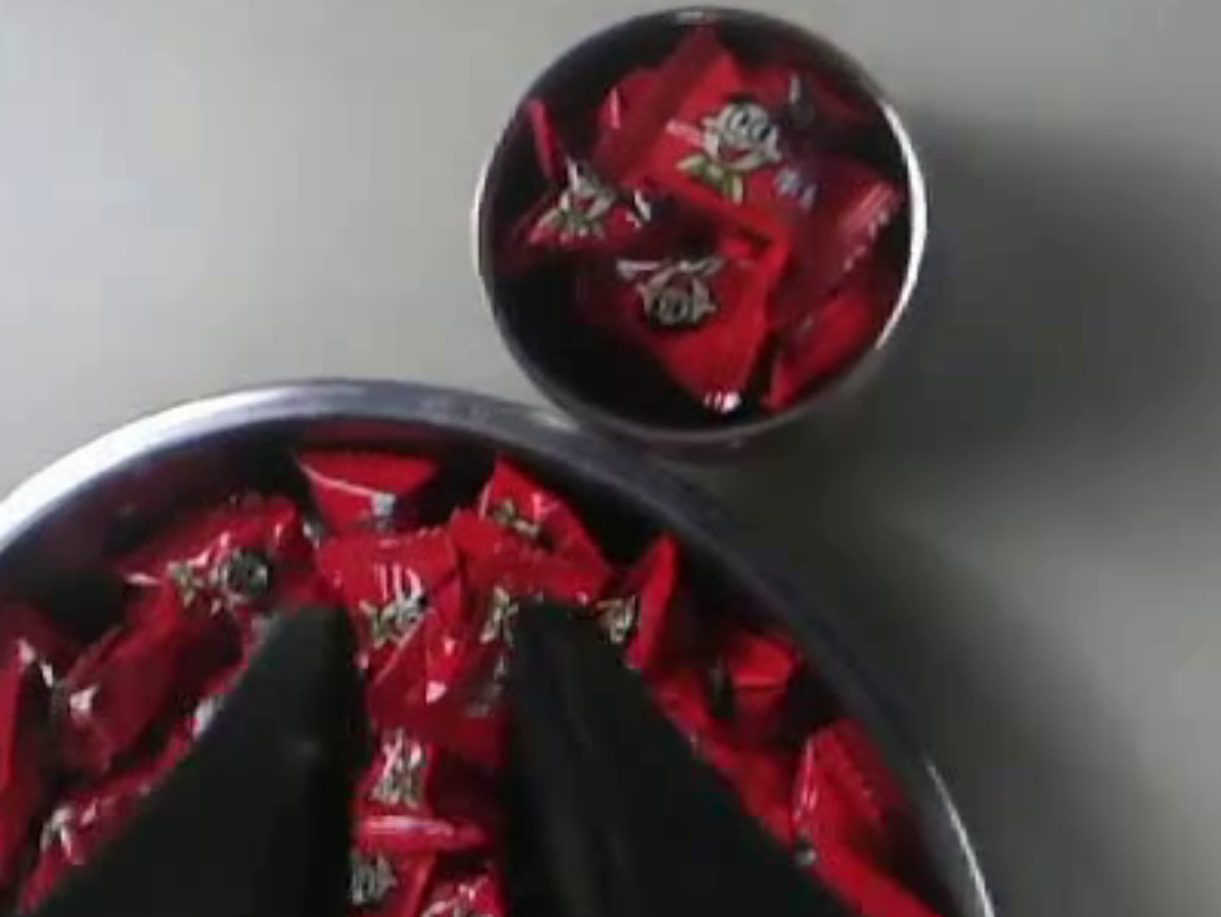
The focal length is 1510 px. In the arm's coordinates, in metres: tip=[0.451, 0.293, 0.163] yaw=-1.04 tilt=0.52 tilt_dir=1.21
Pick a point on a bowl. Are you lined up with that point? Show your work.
Bowl: pixel (584, 372)
Where the gripper would land: (711, 535)
Gap right in the picture ≈ -0.014 m
Gap up in the picture ≈ 0.028 m
Picture right, in the arm's axes = (cos(yaw), sin(yaw)) = (cos(-1.04), sin(-1.04)) = (0.506, -0.862)
Picture up, in the arm's axes = (-sin(yaw), cos(yaw)) = (0.862, 0.506)
Move = gap right · picture right + gap up · picture up = -0.014 · (0.506, -0.862) + 0.028 · (0.862, 0.506) = (0.017, 0.026) m
Target = tip + move = (0.451, 0.293) + (0.017, 0.026) = (0.468, 0.319) m
Length of the move = √(0.017² + 0.026²) = 0.031 m
Lined up (within 0.02 m)? 0.031 ≥ 0.02, so no
